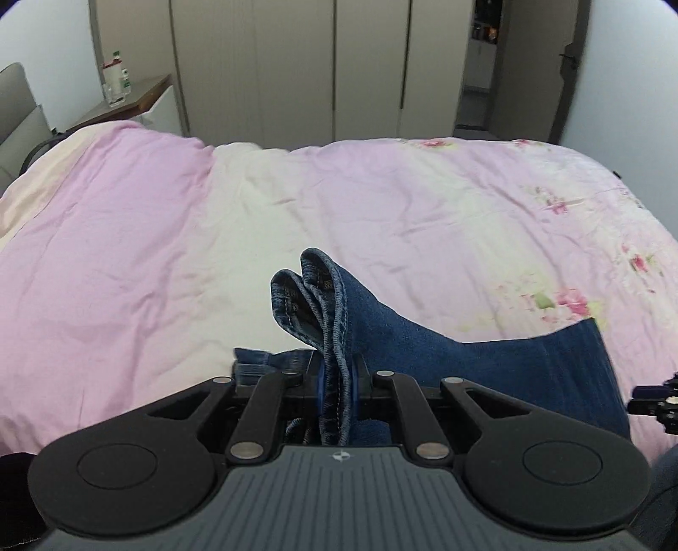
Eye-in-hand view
> The surface at 443,62 or the pink floral quilt @ 382,221, which one's closer? Answer in a sentence. Answer "n/a" if you can't see it.
I'd say the pink floral quilt @ 382,221.
> In three-dimensional space, how far apart are the surface at 580,309 and the surface at 201,321, in inches? Roughly is fine. Answer in a sentence.
I get 24 inches.
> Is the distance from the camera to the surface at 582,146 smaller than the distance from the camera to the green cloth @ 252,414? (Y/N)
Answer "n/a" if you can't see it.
n/a
